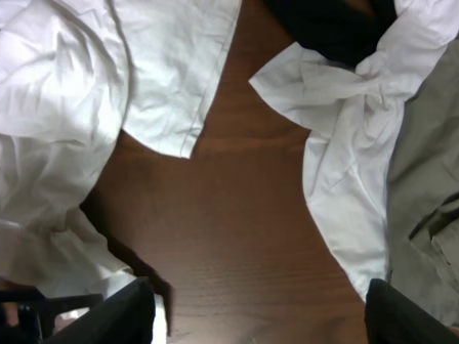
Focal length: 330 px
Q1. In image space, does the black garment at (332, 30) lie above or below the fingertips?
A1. above

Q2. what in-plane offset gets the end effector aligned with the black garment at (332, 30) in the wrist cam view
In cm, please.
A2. right by 7.7 / up by 7.3

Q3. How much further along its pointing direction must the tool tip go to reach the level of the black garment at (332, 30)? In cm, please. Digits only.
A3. 32.8

